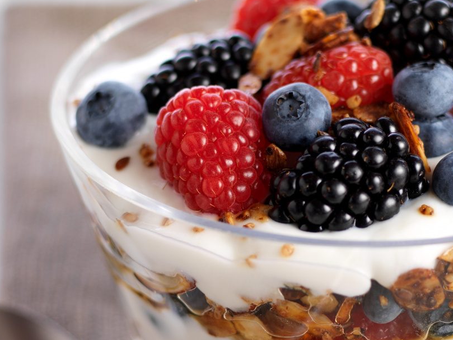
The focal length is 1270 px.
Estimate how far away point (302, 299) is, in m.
0.208
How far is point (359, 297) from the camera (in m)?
0.207
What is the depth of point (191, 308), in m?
0.220
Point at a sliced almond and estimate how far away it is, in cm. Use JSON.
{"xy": [409, 131], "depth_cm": 22.4}
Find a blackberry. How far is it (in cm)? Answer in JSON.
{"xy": [350, 177], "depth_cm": 20.6}
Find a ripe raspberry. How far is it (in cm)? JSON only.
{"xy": [213, 149], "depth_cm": 21.6}
